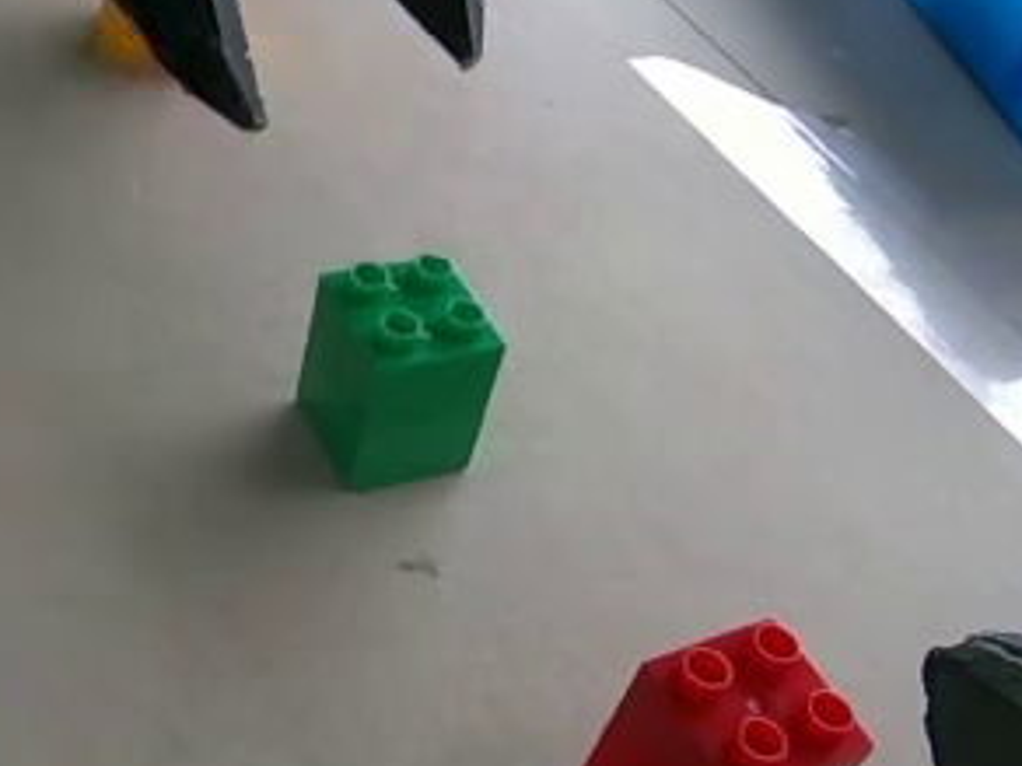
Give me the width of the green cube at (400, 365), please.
~4.4 cm
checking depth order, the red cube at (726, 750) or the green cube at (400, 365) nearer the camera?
the red cube
